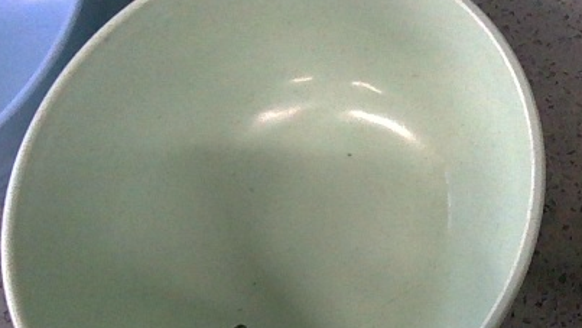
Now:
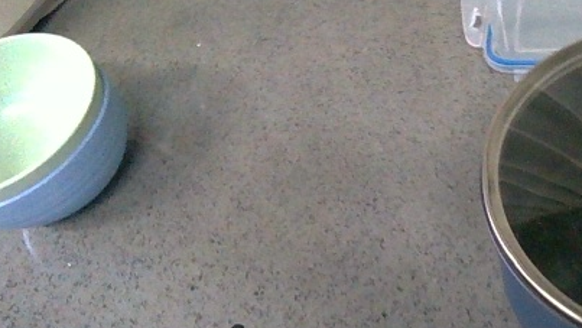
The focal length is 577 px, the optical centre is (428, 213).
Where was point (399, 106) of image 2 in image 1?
out of view
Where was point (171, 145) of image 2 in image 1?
hidden
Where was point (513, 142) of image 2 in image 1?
out of view
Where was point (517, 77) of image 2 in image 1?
out of view
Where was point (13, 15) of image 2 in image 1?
out of view
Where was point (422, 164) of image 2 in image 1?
out of view
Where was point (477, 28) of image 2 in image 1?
out of view
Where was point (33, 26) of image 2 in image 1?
out of view
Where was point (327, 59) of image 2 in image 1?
out of view
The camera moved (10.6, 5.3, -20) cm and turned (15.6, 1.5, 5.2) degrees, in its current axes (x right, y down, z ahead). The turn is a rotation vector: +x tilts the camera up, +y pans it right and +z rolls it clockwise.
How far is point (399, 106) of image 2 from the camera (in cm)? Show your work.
Same point in image 1: out of view, so can't triangulate
Depth ≈ 41.5 cm
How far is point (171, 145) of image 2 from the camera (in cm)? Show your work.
Same point in image 1: hidden, so can't triangulate
Depth ≈ 42.8 cm
